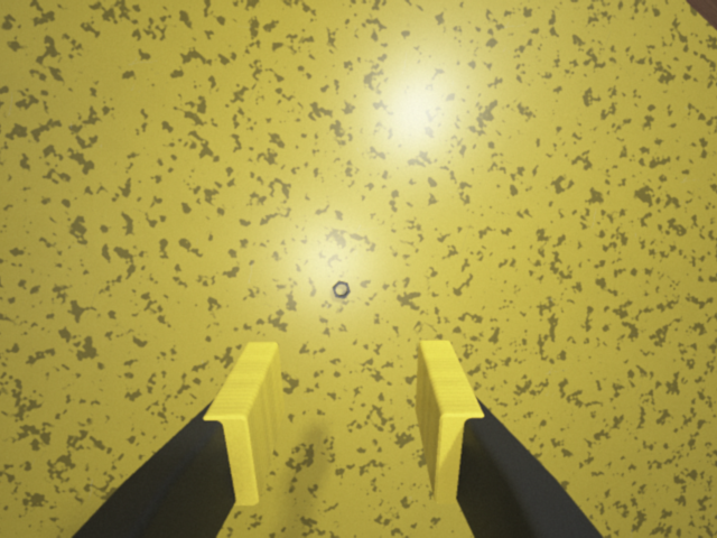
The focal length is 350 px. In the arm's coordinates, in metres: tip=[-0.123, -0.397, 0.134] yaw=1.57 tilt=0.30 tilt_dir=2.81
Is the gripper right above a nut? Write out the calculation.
Nut: pixel (341, 296)
Spot straight below the gripper: (338, 318)
Gap right in the picture ≈ 0.002 m
Gap up in the picture ≈ 0.014 m
Picture right, in the arm's axes = (cos(yaw), sin(yaw)) = (cos(1.57), sin(1.57)) = (0.001, 1.000)
Picture up, in the arm's axes = (-sin(yaw), cos(yaw)) = (-1.000, 0.001)
Move = gap right × picture right + gap up × picture up = 0.002 × (0.001, 1.000) + 0.014 × (-1.000, 0.001) = (-0.014, 0.002) m
New position = tip + move = (-0.123, -0.397) + (-0.014, 0.002) = (-0.137, -0.395) m
Distance to move = √((-0.014)² + 0.002²) = 0.014 m
Lined up (within 0.02 m)? 0.014 < 0.02, so yes
